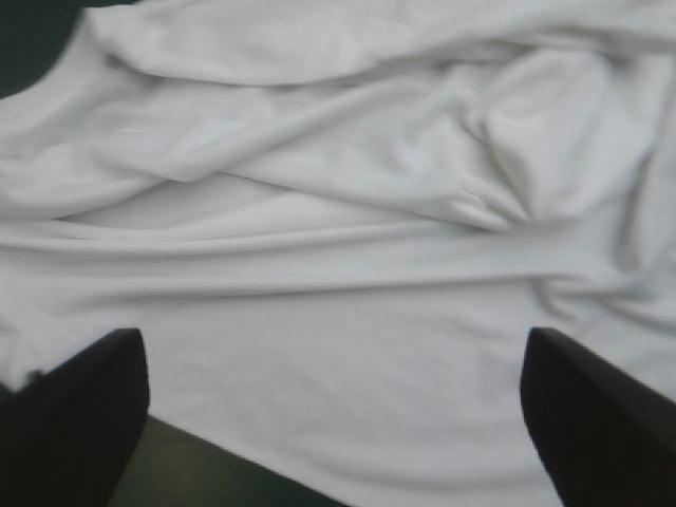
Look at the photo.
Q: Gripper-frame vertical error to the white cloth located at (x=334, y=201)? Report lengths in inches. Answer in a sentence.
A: You'd move 1.1 in down.
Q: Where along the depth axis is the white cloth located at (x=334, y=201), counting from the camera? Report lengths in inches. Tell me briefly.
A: Maybe 12.8 in.
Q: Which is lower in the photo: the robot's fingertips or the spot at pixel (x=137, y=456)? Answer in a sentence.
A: The spot at pixel (x=137, y=456) is lower in the photo.
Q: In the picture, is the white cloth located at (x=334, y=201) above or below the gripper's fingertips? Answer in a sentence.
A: The white cloth located at (x=334, y=201) appears above the gripper's fingertips in the picture.
